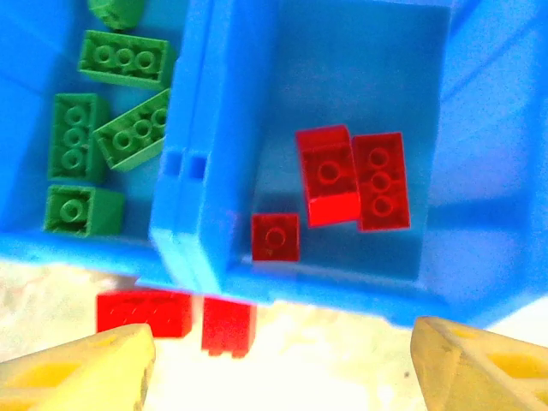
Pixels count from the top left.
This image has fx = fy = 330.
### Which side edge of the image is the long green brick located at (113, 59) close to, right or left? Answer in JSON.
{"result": "left"}

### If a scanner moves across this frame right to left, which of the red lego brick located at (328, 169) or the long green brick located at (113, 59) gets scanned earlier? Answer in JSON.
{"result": "the red lego brick"}

